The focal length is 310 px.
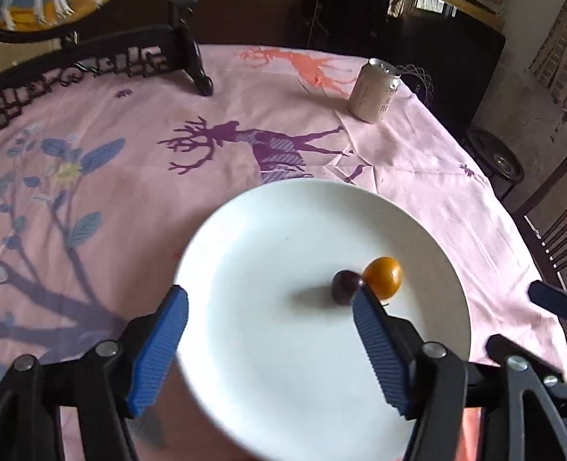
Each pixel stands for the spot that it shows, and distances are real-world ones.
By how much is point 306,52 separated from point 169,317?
2.039 feet

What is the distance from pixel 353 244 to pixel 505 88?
4.993 feet

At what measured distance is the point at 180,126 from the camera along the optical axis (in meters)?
0.34

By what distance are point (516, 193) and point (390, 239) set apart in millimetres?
1443

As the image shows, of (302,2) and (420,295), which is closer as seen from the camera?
(420,295)

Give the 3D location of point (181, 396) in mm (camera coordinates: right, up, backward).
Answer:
(-72, -121, -189)

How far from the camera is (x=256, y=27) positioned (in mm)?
899

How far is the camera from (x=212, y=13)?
833 millimetres

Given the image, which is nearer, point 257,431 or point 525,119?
point 257,431

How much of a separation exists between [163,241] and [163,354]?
180 mm

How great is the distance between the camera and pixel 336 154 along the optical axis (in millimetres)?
373

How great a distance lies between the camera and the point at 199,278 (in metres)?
0.22

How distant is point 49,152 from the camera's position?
277mm

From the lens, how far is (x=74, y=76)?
0.31m

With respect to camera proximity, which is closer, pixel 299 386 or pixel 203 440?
pixel 203 440

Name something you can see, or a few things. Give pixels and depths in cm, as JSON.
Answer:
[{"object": "white plate", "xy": [270, 392], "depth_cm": 20.0}, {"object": "orange kumquat", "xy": [384, 278], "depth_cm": 24.4}, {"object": "drink can", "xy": [374, 91], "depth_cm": 40.0}, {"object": "dark cherry", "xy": [344, 286], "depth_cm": 24.1}]

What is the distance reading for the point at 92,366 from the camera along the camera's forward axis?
64mm

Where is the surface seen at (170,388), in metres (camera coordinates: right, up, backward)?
(-0.080, -0.116, -0.191)
